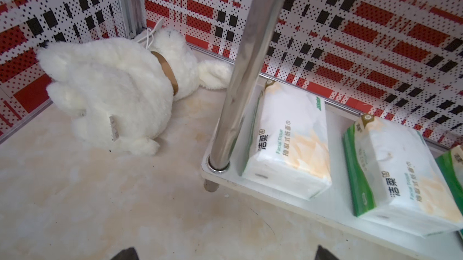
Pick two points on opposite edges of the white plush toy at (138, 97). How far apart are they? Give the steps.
Physical span ≈ 15.3 cm
Endpoints: (131, 40), (146, 154)
Span in pixels = √((146 - 131)² + (154 - 40)²) = 115 px
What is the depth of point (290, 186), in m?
0.218
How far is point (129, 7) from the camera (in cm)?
45.3
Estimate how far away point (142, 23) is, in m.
0.513
